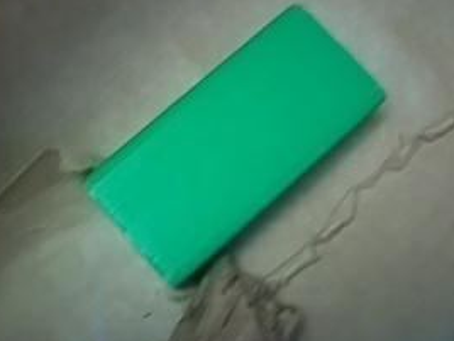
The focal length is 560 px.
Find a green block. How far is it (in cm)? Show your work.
Location: (215, 158)
Opposite edges: (128, 235), (341, 46)
Span in the image = √((341 - 128)² + (235 - 46)²) = 285 px
True span ≈ 6.0 cm
Distance = focal length × true span / span in the image = 560 × 6.0 / 285 = 11.8 cm
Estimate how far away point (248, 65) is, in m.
0.117
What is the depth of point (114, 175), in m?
0.115
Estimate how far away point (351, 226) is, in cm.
12.8
